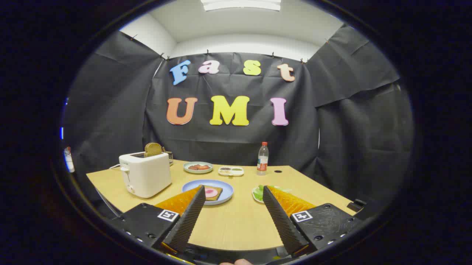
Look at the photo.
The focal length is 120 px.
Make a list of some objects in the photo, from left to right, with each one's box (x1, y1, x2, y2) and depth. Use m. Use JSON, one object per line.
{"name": "bread slice", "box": [144, 142, 162, 158], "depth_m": 0.348}
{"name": "orange foam letter", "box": [167, 98, 198, 125], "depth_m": 1.021}
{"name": "blue foam letter", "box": [170, 60, 191, 85], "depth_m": 1.021}
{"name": "blue plate", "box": [182, 180, 233, 205], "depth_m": 0.418}
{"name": "pink ham slice", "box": [205, 187, 218, 198], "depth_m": 0.377}
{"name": "yellow foam letter", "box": [209, 95, 250, 126], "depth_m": 1.079}
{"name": "yellow foam letter", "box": [243, 60, 261, 75], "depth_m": 1.075}
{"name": "plastic bottle", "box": [257, 142, 268, 176], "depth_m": 0.691}

